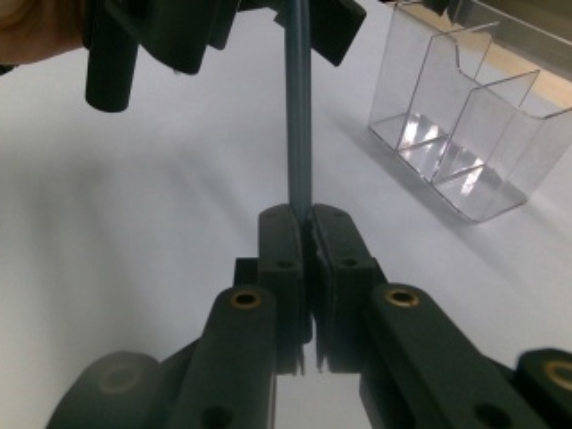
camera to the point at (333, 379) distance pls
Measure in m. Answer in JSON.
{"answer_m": 0.193}

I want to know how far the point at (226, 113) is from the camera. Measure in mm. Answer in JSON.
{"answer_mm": 344}

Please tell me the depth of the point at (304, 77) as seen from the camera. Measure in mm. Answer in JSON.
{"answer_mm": 96}

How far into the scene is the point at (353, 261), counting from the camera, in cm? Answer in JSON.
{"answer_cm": 7.6}

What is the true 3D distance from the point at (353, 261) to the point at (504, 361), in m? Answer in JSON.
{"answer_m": 0.175}

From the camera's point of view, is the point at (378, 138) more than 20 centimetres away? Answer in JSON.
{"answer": true}

